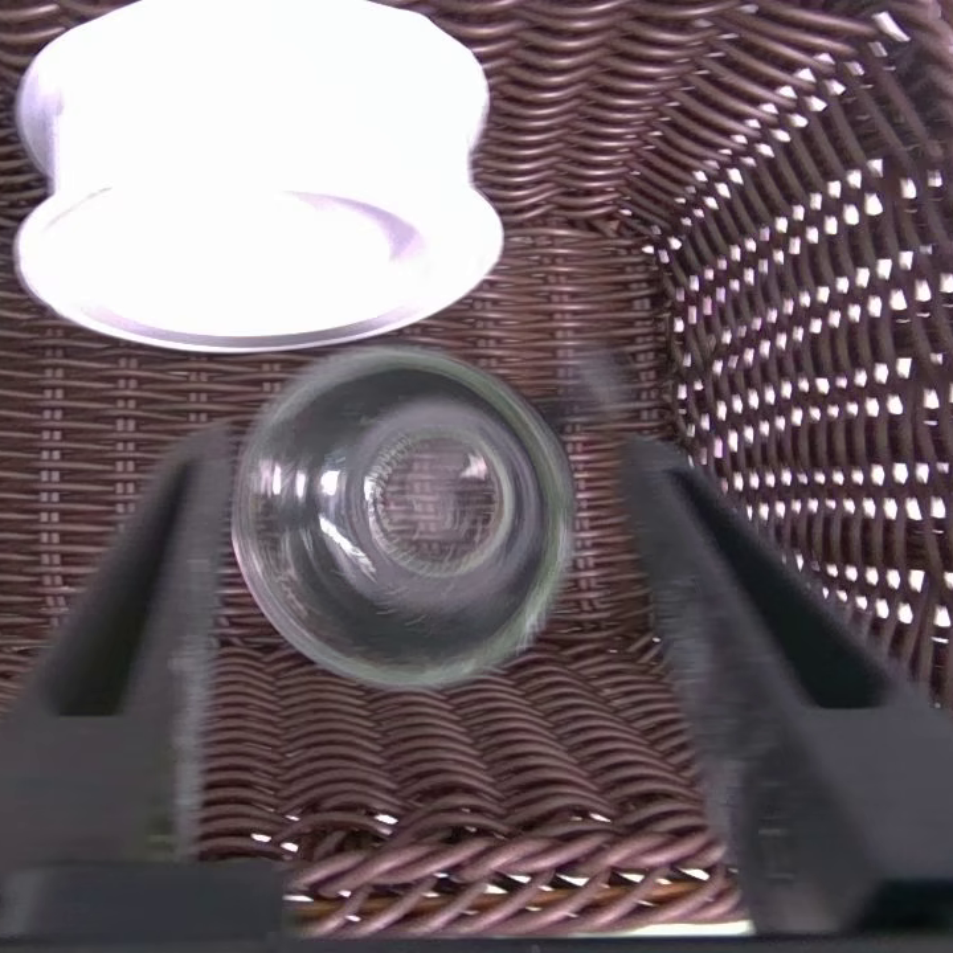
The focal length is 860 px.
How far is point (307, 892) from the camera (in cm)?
15.0
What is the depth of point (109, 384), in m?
0.251
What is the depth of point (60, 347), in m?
0.250
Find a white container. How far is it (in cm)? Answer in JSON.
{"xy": [265, 220], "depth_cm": 18.7}
